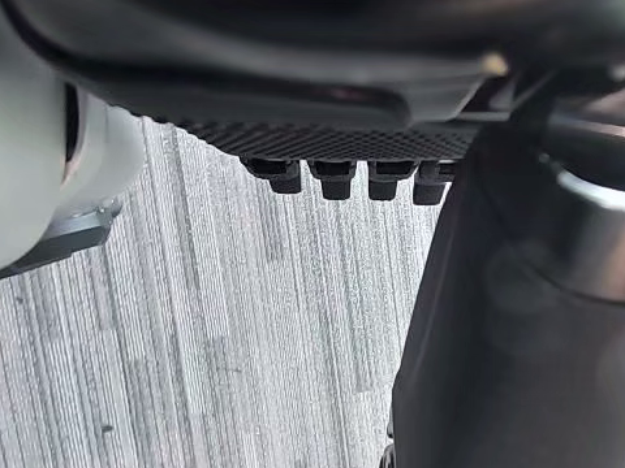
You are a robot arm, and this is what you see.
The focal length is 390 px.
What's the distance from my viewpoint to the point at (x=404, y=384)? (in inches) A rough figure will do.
3 in
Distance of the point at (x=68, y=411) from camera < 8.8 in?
No
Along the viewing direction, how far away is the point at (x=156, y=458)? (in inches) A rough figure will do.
21 in
